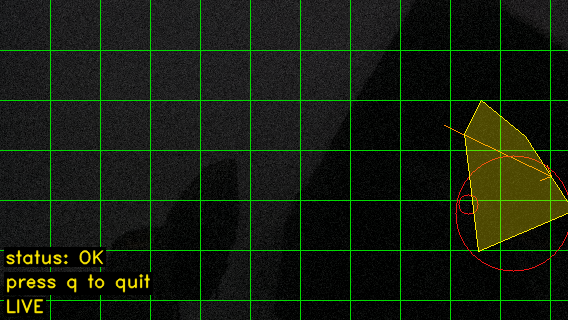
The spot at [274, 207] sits 14 cm from the camera.
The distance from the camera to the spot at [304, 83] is 16 cm.
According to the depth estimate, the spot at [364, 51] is 18 cm from the camera.
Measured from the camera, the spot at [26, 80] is 13 cm away.
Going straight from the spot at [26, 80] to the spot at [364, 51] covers 17 cm.
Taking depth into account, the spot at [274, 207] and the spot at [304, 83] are 7 cm apart.
